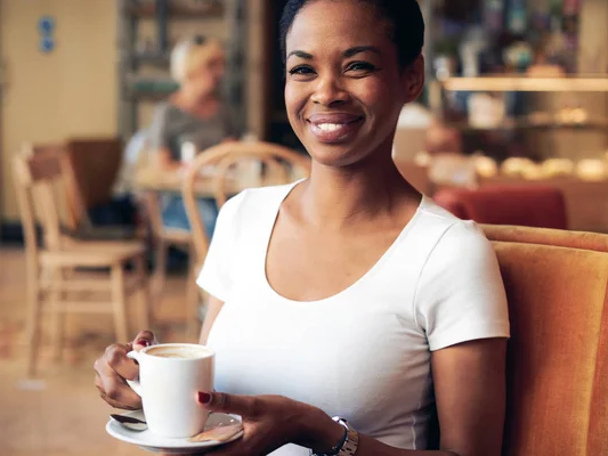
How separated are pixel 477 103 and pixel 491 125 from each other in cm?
15

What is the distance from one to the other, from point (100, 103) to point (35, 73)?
1.92 feet

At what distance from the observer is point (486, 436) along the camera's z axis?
44.3 inches

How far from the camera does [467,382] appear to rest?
1.11m

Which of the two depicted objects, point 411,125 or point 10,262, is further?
point 10,262

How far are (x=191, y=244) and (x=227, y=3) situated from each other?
307 cm

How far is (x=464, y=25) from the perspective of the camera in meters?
5.97

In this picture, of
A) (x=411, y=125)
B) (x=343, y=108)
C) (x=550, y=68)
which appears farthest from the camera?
(x=550, y=68)

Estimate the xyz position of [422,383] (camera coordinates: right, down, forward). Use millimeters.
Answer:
(144, 189, 1170)

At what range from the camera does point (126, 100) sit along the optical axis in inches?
301

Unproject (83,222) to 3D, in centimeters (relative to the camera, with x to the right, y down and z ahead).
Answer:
(-111, -3, 481)

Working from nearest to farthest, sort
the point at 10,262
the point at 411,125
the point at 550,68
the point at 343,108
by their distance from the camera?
the point at 343,108
the point at 411,125
the point at 550,68
the point at 10,262

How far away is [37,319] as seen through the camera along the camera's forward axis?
165 inches

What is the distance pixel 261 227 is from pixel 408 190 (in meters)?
0.21

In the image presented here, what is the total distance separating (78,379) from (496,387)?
320 centimetres

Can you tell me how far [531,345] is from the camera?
1197mm

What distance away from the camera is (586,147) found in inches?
188

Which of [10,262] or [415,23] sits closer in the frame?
[415,23]

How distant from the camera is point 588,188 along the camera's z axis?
4218 mm

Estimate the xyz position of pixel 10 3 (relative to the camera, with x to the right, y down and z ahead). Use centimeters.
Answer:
(-238, -182, 775)

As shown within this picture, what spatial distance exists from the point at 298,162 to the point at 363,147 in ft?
8.64

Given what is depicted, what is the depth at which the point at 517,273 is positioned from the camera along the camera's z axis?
1219 millimetres

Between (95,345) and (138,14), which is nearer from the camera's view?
(95,345)
